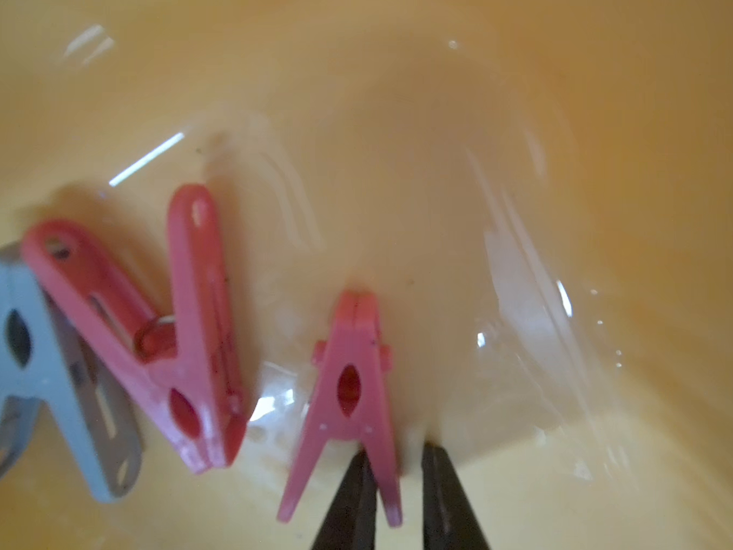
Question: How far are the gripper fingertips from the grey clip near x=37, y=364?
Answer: About 85 mm.

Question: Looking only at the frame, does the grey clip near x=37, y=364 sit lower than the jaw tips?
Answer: No.

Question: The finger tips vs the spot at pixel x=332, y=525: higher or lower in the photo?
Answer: Higher.

